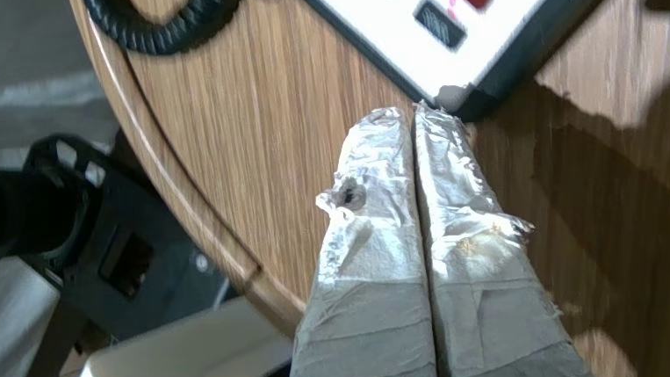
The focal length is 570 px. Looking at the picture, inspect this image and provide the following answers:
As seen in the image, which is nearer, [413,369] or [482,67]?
[413,369]

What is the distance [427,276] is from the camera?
0.305 feet

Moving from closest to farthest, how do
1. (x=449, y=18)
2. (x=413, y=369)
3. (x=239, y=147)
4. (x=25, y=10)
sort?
(x=413, y=369) → (x=449, y=18) → (x=239, y=147) → (x=25, y=10)

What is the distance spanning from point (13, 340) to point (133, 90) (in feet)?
3.337

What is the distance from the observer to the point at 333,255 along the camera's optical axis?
96 millimetres

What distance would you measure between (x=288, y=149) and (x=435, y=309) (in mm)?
143

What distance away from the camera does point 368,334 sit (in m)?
0.084

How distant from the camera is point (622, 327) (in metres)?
0.173

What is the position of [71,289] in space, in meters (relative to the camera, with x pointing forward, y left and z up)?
(0.584, 0.263, -0.101)

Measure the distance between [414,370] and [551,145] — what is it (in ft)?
0.356

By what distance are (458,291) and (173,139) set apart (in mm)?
200

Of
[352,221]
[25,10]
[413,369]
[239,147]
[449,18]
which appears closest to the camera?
[413,369]

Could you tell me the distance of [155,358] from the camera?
31.7cm

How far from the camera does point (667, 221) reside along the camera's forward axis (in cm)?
15.4

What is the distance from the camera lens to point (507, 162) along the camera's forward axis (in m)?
0.175

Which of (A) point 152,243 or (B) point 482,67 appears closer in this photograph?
(B) point 482,67

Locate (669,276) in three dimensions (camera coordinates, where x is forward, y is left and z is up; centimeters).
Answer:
(15.9, -9.6, -2.5)

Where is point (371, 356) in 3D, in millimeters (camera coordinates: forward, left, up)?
(81, -5, -24)

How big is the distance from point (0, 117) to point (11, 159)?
0.212 feet

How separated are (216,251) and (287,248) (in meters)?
0.039

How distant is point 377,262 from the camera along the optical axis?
94mm

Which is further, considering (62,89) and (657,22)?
(62,89)

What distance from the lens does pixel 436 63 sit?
14.3 cm
